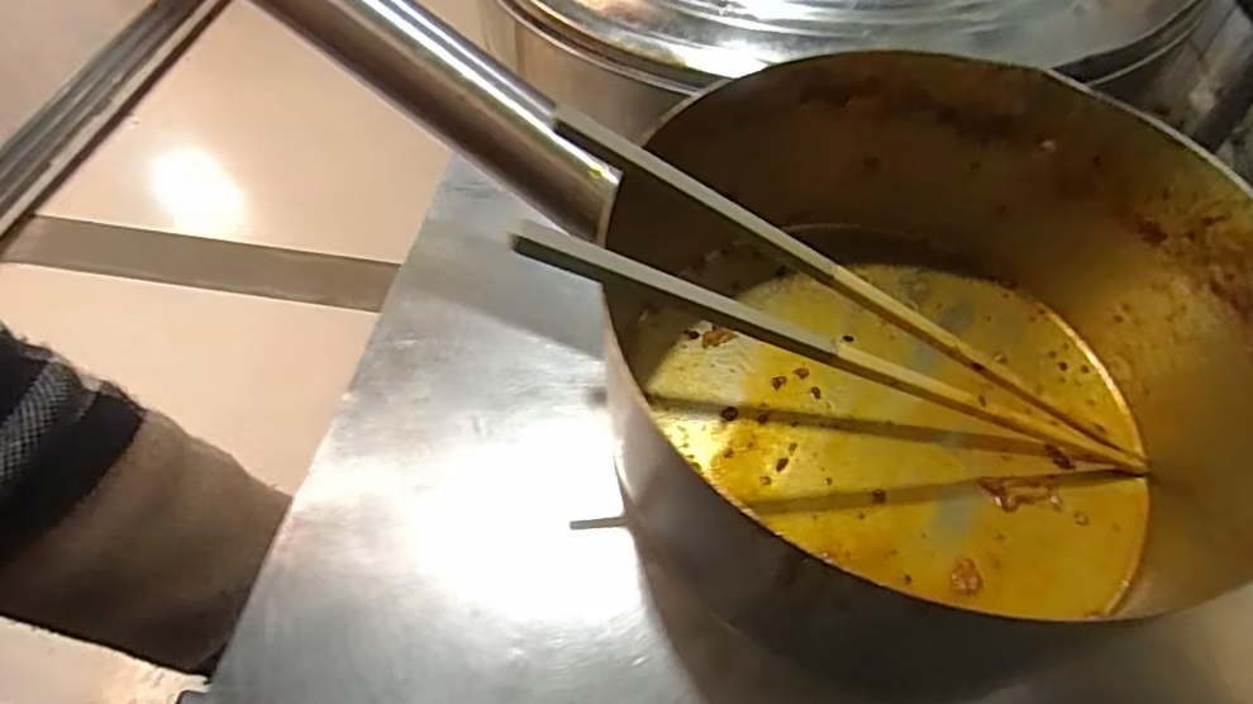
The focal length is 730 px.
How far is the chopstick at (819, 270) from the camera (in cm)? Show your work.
Opposite edges: (552, 119), (1144, 459)
True span ~ 22.2 cm
Span in the image = sqrt((1144 - 552)**2 + (459 - 119)**2) = 683 px
Distance from the camera = focal length * true span / span in the image = 730 * 22.2 / 683 = 23.7 cm
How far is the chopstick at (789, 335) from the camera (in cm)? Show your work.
Opposite edges: (513, 235), (1143, 462)
True span ~ 20.7 cm
Span in the image = sqrt((1143 - 513)**2 + (462 - 235)**2) = 670 px
Distance from the camera = focal length * true span / span in the image = 730 * 20.7 / 670 = 22.6 cm
